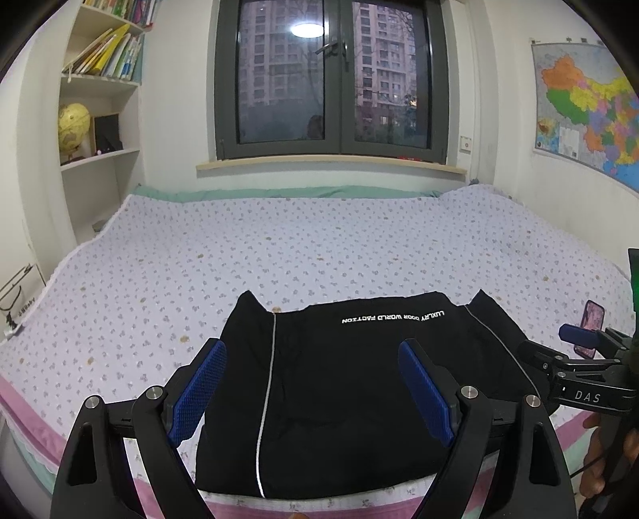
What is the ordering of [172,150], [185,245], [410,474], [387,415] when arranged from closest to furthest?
[410,474]
[387,415]
[185,245]
[172,150]

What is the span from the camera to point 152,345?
0.380 meters

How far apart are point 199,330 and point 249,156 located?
38.14 inches

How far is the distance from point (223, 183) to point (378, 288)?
90.7cm

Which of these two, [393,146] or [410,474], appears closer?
[410,474]

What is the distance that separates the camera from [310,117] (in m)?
1.067

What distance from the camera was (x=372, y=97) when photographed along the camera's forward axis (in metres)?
1.022

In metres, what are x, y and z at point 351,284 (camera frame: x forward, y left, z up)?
(0.576, -0.087, -0.031)

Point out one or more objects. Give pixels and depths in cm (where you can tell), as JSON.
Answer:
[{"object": "window", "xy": [332, 80]}, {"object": "black garment", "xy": [340, 399]}, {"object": "bookshelf", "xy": [100, 100]}, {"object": "bed", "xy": [280, 248], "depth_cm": 70.1}, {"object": "map", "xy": [587, 112]}]

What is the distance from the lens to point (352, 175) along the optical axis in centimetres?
109.3

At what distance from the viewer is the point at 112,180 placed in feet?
3.070

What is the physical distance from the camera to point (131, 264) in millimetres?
592

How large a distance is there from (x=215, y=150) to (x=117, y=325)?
3.202 ft

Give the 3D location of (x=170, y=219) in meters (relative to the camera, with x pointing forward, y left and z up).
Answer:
(0.852, 0.570, 0.208)

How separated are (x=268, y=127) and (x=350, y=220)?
0.677 m

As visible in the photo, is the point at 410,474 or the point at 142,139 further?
the point at 142,139

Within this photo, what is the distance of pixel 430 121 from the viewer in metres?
1.051

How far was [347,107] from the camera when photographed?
40.85 inches
